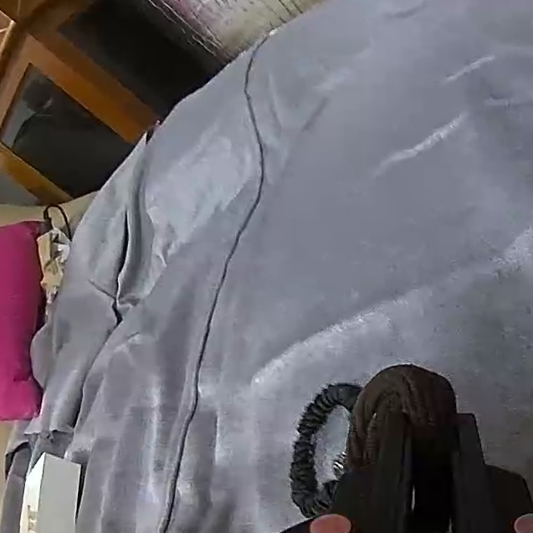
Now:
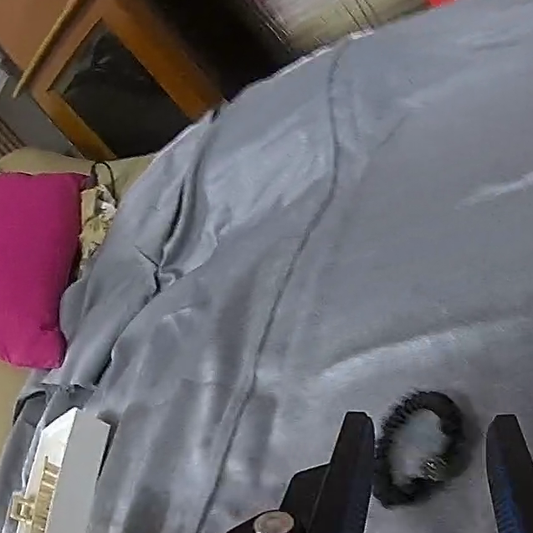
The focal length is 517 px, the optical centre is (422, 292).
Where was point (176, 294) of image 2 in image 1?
[128, 322]
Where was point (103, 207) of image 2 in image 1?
[59, 249]
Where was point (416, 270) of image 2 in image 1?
[329, 256]
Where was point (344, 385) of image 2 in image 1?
[270, 389]
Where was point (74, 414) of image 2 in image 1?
[43, 460]
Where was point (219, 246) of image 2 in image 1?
[167, 266]
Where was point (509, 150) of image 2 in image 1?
[416, 111]
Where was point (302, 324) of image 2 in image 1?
[233, 332]
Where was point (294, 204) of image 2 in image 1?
[227, 211]
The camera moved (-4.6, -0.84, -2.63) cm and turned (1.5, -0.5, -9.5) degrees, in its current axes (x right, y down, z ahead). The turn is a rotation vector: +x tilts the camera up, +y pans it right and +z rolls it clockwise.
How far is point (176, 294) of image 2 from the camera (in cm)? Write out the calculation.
Match in image 1: (128, 322)
Lens distortion: too large to triangulate
Depth: about 54.9 cm
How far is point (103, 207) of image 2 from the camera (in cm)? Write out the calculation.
Match in image 1: (59, 249)
Lens distortion: too large to triangulate
Depth: about 73.0 cm
